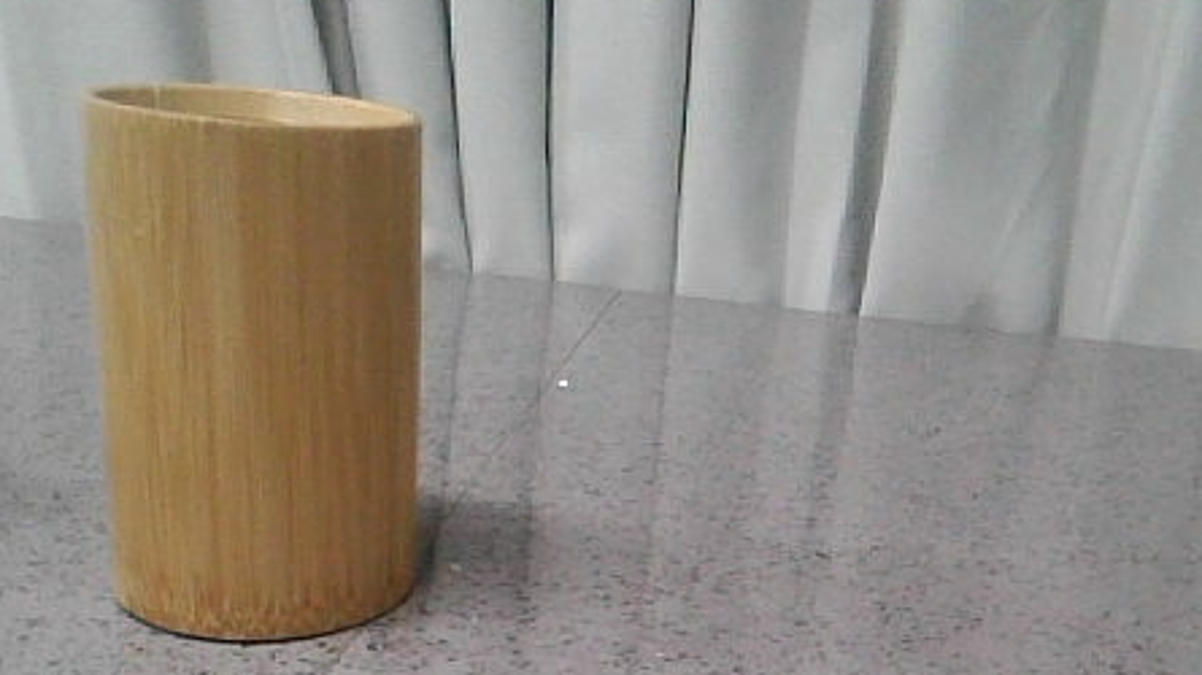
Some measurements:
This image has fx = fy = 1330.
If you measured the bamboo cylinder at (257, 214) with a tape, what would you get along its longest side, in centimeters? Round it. 15
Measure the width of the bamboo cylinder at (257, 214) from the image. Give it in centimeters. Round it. 8
